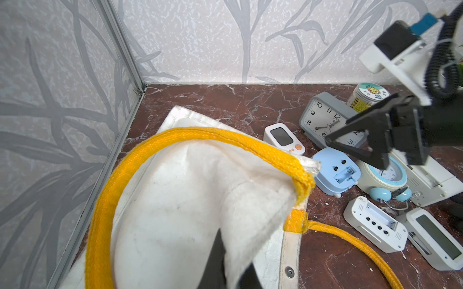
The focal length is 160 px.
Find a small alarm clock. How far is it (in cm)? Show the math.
Position in the image: (278, 135)
Edge pixels: (265, 128), (304, 146)
Apparent span = √((304 − 265)² + (146 − 128)²) = 43 px
True span ≈ 10.3 cm
Distance from the camera = focal length × true span ÷ apparent span = 160 × 10.3 ÷ 43 = 38.3 cm
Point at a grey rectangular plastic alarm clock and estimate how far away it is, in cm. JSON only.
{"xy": [325, 115], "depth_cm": 40.9}
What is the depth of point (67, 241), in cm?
33.1
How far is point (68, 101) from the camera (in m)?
0.343
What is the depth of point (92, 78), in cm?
40.8
